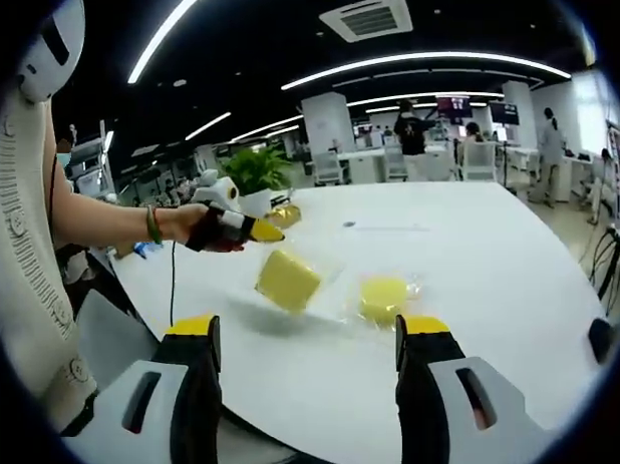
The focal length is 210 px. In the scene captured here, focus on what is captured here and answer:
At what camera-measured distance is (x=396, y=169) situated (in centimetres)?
292.2

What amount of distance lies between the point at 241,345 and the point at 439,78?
6.475 m

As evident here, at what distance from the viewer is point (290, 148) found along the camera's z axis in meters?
5.272

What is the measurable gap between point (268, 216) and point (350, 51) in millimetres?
3988

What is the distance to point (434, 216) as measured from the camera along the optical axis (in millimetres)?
599

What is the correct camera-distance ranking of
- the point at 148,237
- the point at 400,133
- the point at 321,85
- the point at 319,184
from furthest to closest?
the point at 321,85, the point at 319,184, the point at 400,133, the point at 148,237

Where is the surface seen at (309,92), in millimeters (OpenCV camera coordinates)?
(-4, -3601, 4638)

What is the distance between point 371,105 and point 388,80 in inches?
35.64

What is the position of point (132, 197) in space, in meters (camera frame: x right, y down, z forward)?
(-4.671, -0.860, 4.104)

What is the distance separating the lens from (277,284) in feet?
1.013

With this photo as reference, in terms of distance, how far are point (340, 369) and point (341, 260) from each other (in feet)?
0.947

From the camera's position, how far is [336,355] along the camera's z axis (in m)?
0.262

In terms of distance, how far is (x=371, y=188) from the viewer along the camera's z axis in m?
1.070

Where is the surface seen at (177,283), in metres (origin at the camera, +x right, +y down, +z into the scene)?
(-0.398, 0.157, 0.535)

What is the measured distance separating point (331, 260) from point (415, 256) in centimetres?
20.2

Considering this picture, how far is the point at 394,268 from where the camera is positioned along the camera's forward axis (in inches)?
16.57

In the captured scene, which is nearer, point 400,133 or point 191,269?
point 191,269

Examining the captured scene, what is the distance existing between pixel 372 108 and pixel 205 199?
5.938 metres

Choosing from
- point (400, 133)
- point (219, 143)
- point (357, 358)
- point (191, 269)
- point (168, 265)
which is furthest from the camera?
point (219, 143)

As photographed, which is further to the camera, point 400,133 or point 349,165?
point 349,165

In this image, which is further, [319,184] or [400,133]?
[319,184]

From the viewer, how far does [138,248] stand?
859mm

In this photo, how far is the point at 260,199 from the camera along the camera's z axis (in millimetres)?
883
